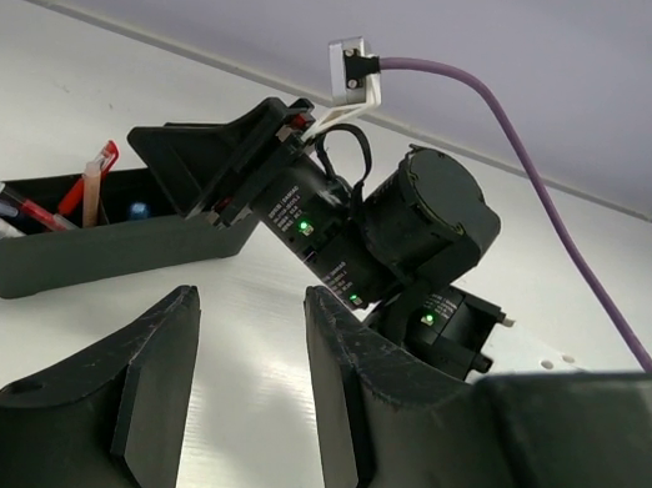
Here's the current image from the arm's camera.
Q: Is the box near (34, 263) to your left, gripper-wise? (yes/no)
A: Yes.
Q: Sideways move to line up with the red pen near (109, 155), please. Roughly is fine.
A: Left: 114 millimeters.
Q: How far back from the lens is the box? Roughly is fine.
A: About 365 millimeters.
